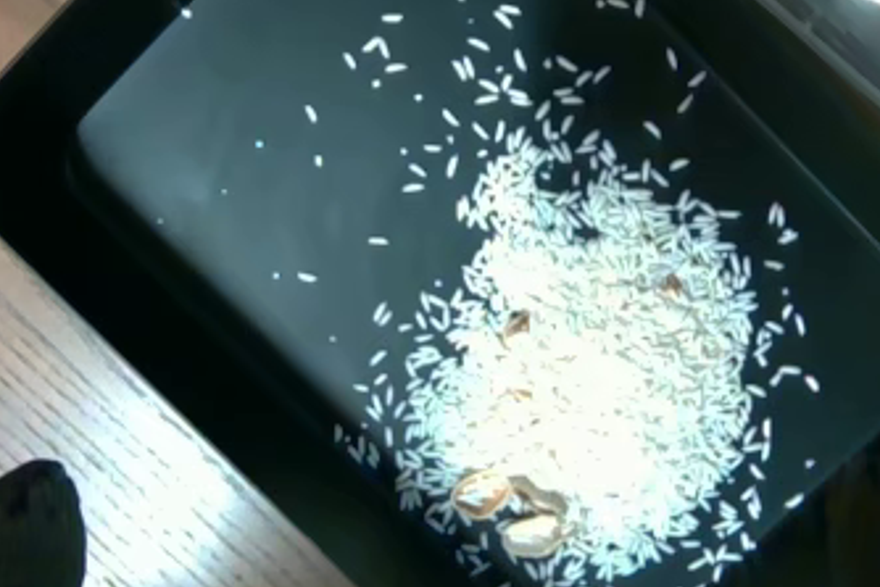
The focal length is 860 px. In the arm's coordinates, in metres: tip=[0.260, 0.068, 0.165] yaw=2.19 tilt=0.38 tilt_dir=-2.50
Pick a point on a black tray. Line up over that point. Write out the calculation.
Black tray: at (114, 188)
Spot straight below the gripper: (452, 269)
Gap right in the picture ≈ -0.107 m
Gap up in the picture ≈ 0.024 m
Picture right, in the arm's axes = (cos(yaw), sin(yaw)) = (cos(2.19), sin(2.19)) = (-0.580, 0.814)
Picture up, in the arm's axes = (-sin(yaw), cos(yaw)) = (-0.814, -0.580)
Move = gap right × picture right + gap up × picture up = -0.107 × (-0.580, 0.814) + 0.024 × (-0.814, -0.580) = (0.043, -0.101) m
Target = tip + move = (0.260, 0.068) + (0.043, -0.101) = (0.303, -0.033) m
Distance to move = √(0.043² + (-0.101)²) = 0.110 m
Lined up before moving (within 0.02 m)? 0.110 ≥ 0.02, so no
